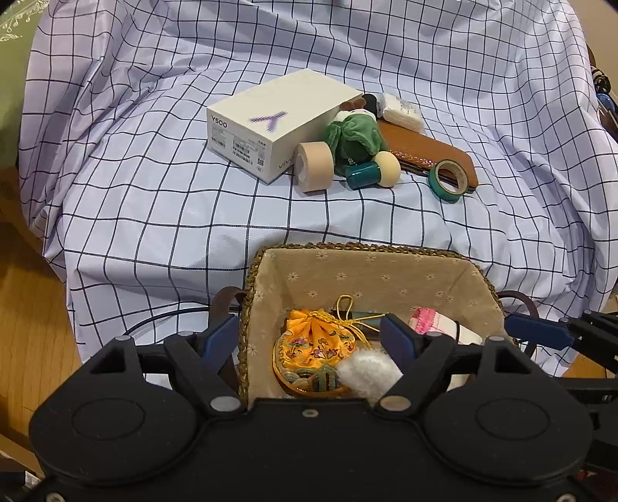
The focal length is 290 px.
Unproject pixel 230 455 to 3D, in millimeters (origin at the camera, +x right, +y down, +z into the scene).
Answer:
(-16, 39, 44)

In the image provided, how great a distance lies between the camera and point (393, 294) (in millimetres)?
289

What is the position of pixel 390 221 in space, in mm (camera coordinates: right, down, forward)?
(78, -30, 277)

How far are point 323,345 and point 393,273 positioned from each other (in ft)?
0.324

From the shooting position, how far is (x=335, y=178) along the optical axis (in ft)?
0.990

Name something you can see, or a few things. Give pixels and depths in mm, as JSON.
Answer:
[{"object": "orange pouch", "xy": [313, 348], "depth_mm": 228}, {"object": "white box", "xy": [278, 120], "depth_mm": 254}, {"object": "checked cloth", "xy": [162, 209], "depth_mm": 249}, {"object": "lined basket", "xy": [371, 267], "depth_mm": 268}, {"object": "white plush", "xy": [367, 373], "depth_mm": 199}]

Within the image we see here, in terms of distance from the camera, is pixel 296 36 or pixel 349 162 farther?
pixel 296 36

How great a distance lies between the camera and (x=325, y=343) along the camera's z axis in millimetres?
235

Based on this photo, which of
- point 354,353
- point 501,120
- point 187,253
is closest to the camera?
point 354,353

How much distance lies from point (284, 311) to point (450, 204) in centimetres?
22.0

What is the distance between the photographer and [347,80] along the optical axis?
17.27 inches

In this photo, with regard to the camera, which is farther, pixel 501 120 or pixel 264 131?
pixel 501 120

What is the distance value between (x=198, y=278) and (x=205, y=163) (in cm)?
12.5

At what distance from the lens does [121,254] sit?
8.78 inches

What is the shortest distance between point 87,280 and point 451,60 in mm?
655

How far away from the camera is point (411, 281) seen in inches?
11.08

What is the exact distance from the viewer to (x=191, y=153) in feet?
0.937

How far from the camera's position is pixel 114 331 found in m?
0.245
